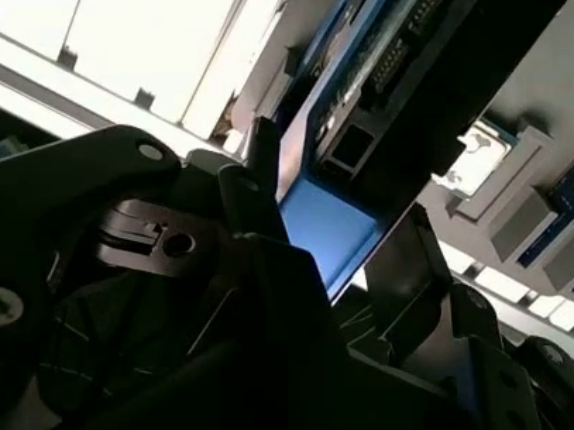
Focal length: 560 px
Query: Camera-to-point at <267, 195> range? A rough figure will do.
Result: 117 millimeters
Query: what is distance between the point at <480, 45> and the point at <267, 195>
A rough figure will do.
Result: 50 millimeters
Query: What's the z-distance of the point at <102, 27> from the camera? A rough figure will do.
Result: 255 millimeters
